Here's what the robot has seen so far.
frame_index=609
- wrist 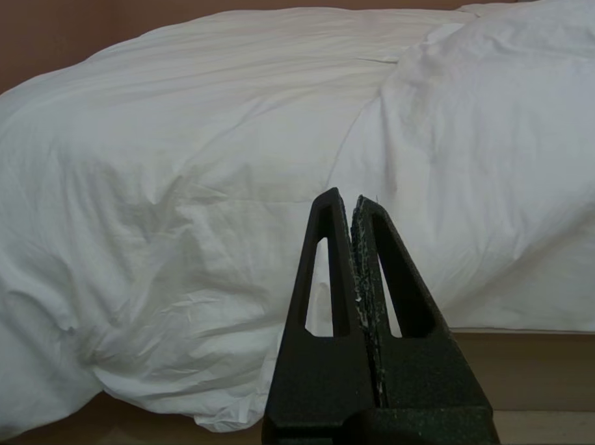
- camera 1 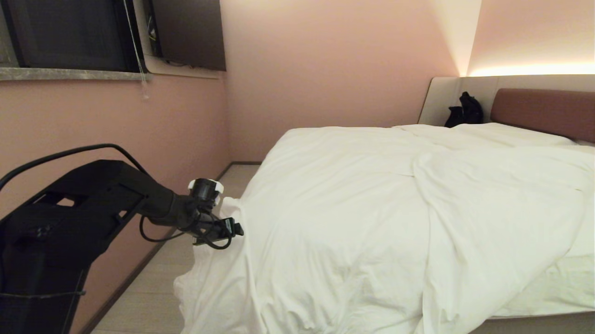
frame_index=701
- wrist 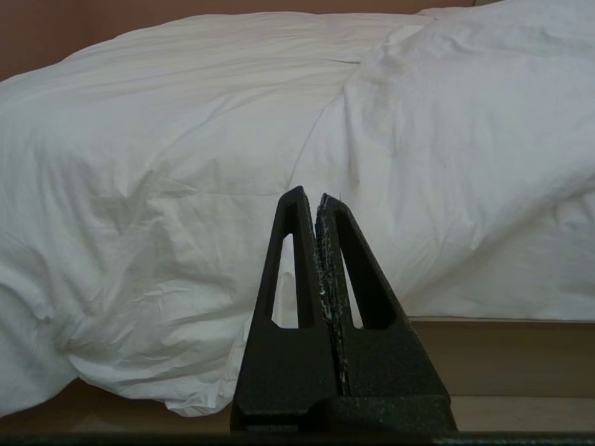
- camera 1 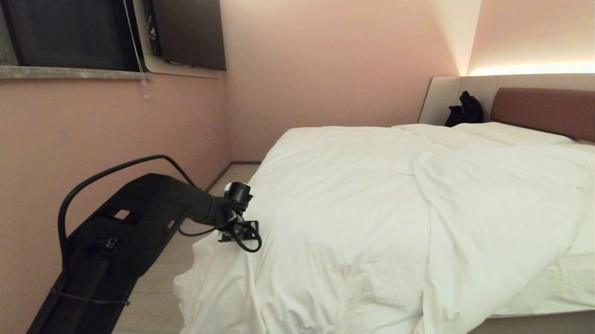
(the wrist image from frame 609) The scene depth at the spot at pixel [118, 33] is 2510 millimetres.
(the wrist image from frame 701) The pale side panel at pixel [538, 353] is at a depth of 694 millimetres.
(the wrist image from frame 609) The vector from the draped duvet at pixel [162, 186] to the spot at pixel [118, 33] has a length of 2402 millimetres.
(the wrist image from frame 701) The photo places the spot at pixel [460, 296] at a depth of 600 millimetres.
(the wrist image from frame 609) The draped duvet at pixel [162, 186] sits 540 millimetres from the camera.
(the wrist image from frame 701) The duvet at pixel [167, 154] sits 529 millimetres from the camera.
